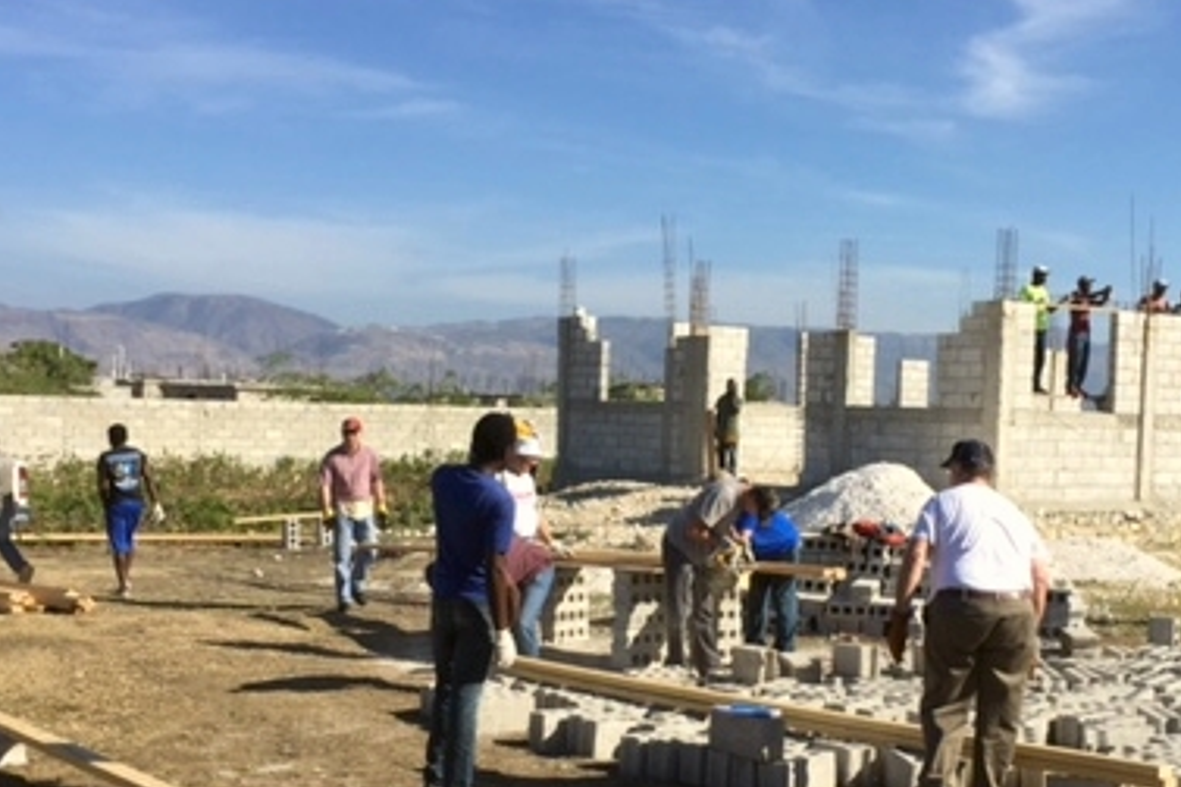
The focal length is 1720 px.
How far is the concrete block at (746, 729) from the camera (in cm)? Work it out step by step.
Edge pixels: (707, 731), (785, 730)
Physical size ≈ 37.0 cm
Size in the image = √((785 − 707)² + (731 − 730)²) = 78 px
Depth = focal length × physical size / size in the image = 1720 × 37.0 / 78 = 815.9 cm
